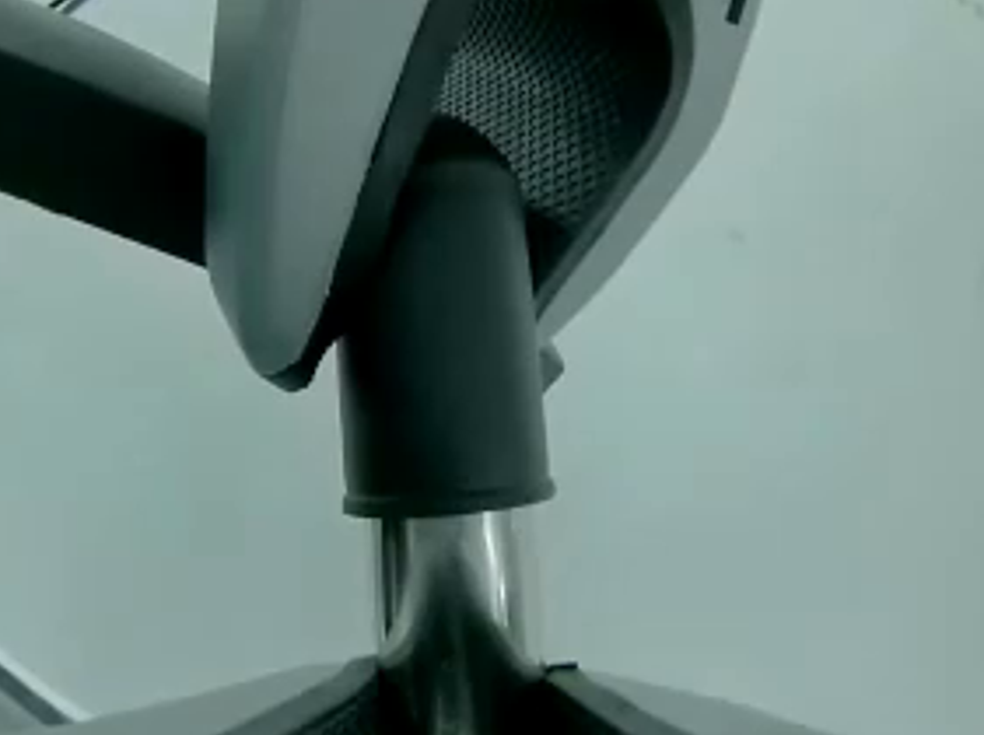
Tell me if the dark collar would slide into a 30mm opening without touching the sides. Reply YES or NO. -> NO
Quick check: how far is the dark collar near (453, 351) from the wand near (470, 722)? Roughly is fine. Use a full sentence. -> The 3D distance between the dark collar and the wand comes to 67mm.
